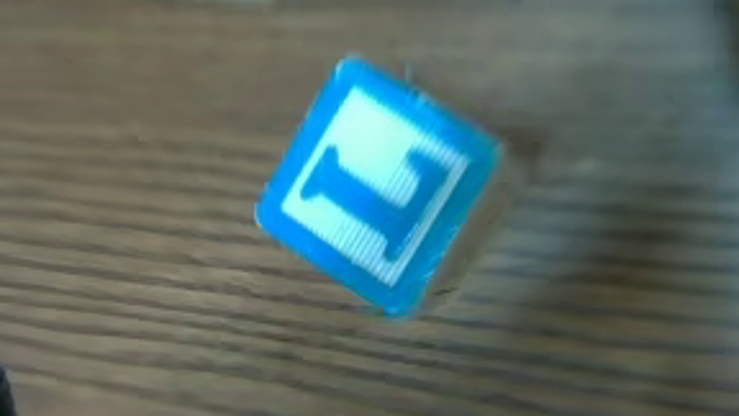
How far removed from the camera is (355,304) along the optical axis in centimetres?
16.0

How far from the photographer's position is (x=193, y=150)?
17.3 cm

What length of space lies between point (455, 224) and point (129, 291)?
84mm

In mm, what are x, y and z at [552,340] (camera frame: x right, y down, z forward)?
(32, 22, 148)

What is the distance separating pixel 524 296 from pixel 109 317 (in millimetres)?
86

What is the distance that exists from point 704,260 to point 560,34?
46 millimetres

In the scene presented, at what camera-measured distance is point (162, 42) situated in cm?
17.7

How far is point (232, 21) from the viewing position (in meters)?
0.172

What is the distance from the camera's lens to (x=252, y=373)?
16.6 centimetres

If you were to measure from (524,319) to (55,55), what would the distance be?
0.118 metres

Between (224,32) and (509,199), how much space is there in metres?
0.069

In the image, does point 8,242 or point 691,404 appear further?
point 8,242

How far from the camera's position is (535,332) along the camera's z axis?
149mm

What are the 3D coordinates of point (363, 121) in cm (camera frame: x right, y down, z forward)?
(-0.1, -1.3, 12.5)

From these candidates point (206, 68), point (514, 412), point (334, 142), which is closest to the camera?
point (334, 142)

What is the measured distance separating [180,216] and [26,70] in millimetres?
54

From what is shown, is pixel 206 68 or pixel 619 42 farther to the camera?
pixel 206 68

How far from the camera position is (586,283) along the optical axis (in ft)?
0.479

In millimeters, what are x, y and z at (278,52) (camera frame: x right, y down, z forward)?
(-18, -32, 168)

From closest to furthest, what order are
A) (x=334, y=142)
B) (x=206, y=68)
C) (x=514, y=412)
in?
(x=334, y=142), (x=514, y=412), (x=206, y=68)

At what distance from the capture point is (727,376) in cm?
13.8

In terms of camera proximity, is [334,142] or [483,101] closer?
[334,142]

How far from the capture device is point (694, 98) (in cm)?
14.1
